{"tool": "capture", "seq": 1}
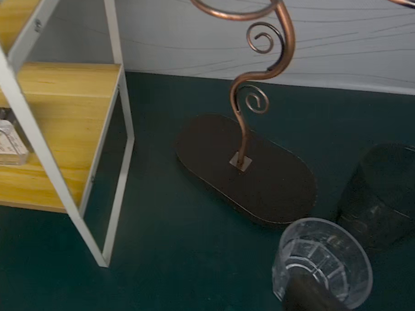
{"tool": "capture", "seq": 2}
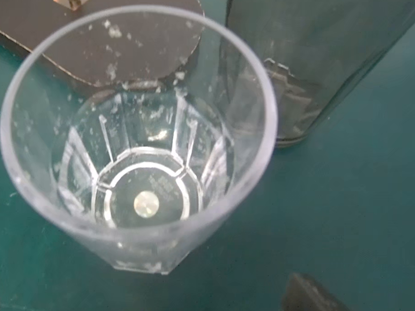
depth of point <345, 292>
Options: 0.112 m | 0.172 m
0.172 m
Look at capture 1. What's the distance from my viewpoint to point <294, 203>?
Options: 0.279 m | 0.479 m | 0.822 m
0.479 m
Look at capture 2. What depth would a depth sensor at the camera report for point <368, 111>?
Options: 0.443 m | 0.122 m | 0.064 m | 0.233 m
0.233 m
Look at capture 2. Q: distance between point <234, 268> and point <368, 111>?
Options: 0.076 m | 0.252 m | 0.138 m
0.138 m
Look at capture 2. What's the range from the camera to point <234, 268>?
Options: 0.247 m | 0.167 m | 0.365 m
0.167 m
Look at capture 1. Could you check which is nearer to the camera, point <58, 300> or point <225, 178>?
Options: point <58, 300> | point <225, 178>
point <58, 300>
